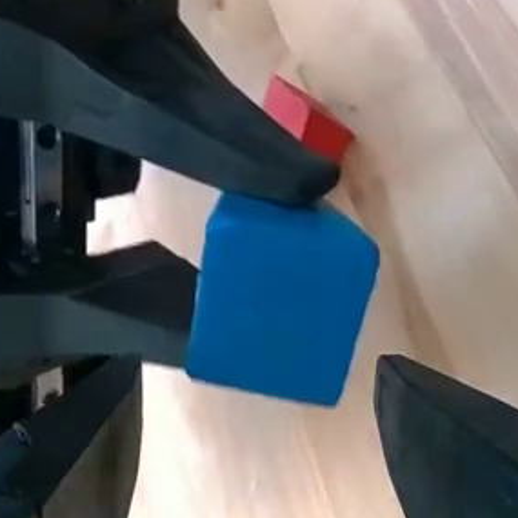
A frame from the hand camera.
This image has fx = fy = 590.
- Which of the red block seen at column 291, row 108 or the blue block seen at column 291, row 259 has the larger y coordinate if y increases downward in the image?
- The blue block.
- In a re-render with exponential distance fog, which would show weaker contrast, the blue block seen at column 291, row 259 or the red block seen at column 291, row 108?
- The red block.
- Ranking the objects by how close they appear to the image's bottom edge, closest first, does the blue block seen at column 291, row 259 rank above the red block seen at column 291, row 108?
- Yes.
- Raising the minimum range of a depth filter until one of the blue block seen at column 291, row 259 or the red block seen at column 291, row 108 is dropped, which goes first?
- The blue block.
